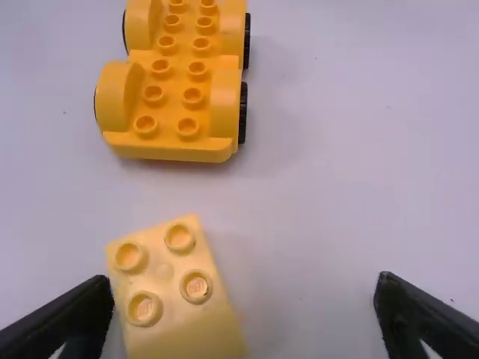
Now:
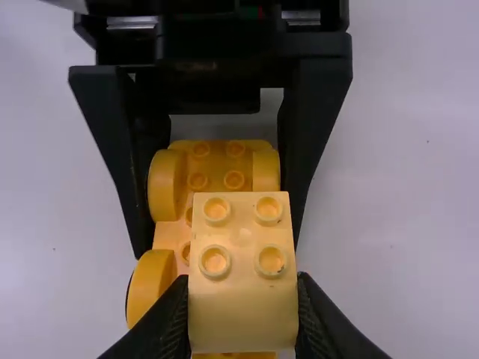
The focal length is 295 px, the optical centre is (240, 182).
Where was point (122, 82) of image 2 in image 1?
moved
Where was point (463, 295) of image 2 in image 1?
[443, 145]
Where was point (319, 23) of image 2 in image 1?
out of view
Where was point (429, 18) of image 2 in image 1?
out of view
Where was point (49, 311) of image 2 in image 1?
[53, 168]
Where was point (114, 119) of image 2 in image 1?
out of view
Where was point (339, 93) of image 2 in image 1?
out of view
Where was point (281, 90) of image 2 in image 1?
out of view
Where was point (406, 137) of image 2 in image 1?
[387, 36]
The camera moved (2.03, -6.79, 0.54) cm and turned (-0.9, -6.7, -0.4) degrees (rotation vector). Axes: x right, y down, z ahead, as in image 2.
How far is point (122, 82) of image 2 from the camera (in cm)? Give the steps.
In image 1: it moved, so can't triangulate
Estimated depth ≈ 9.9 cm
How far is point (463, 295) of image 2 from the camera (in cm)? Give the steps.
In image 1: (443, 145)
Lens distortion: small
Corrected for the turn = (443, 145) rotated by (0.9, 6.7, 0.4) degrees = (499, 138)
Shift in y = 138 − 295 = -157 px
Pixels from centre = 138 − 182 = -44 px
Depth = (focal length × move down − pixels from centre × move ahead) / shift = (295 × (-6.79) − (-44) × 0.54) / (-157) = (-2003.05 − (-23.76)) / (-157) = -1979.29 / (-157) = 12.6 cm
